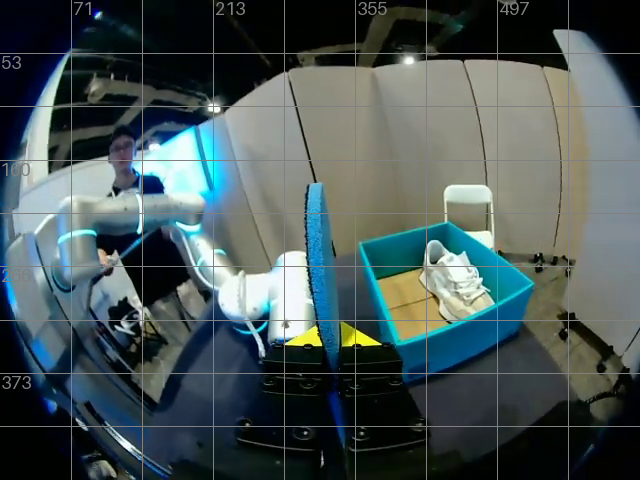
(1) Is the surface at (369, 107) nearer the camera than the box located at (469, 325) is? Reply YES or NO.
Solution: NO
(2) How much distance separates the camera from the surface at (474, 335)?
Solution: 0.28 m
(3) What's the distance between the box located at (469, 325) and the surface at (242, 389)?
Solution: 0.49 m
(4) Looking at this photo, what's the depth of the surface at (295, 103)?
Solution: 1.22 m
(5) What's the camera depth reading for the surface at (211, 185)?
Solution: 1.65 m
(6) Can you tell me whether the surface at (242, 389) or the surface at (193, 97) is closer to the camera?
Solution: The surface at (242, 389)
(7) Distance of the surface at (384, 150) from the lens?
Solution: 1.54 m
